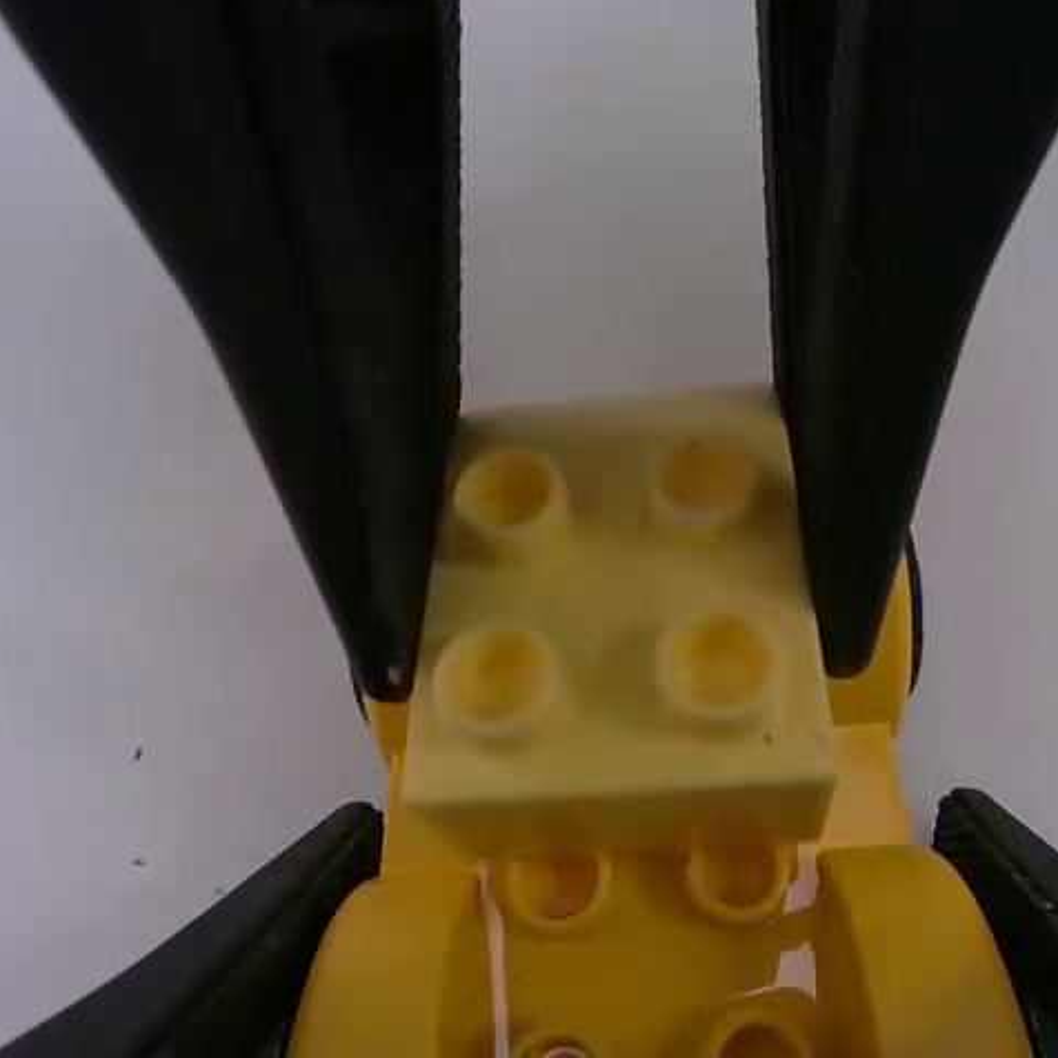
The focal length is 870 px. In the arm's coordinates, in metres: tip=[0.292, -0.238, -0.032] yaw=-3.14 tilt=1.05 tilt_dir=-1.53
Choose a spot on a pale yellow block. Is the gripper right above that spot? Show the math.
Pale yellow block: at (605, 652)
Going straight down, the gripper lands at: (661, 847)
Gap right in the image ≈ -0.002 m
Gap up in the image ≈ 0.007 m
Image right, in the arm's axes = (cos(yaw), sin(yaw)) = (cos(-3.14), sin(-3.14)) = (-1.000, -0.002)
Image up, in the arm's axes = (-sin(yaw), cos(yaw)) = (0.002, -1.000)
Move = gap right × image right + gap up × image up = -0.002 × (-1.000, -0.002) + 0.007 × (0.002, -1.000) = (0.002, -0.007) m
Target = tip + move = (0.292, -0.238) + (0.002, -0.007) = (0.294, -0.245) m
Length of the move = √(0.002² + (-0.007)²) = 0.007 m
Lined up (within 0.02 m)? 0.007 < 0.02, so yes
